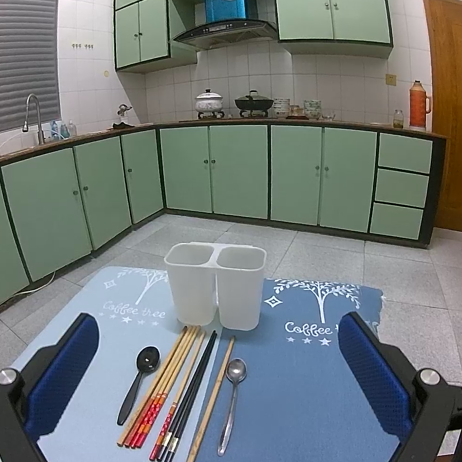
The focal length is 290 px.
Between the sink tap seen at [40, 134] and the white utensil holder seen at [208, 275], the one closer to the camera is the white utensil holder.
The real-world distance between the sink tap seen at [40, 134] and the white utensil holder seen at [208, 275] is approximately 1.899 meters.
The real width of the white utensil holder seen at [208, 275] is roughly 0.142 meters.
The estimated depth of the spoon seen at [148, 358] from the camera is 0.390 meters.
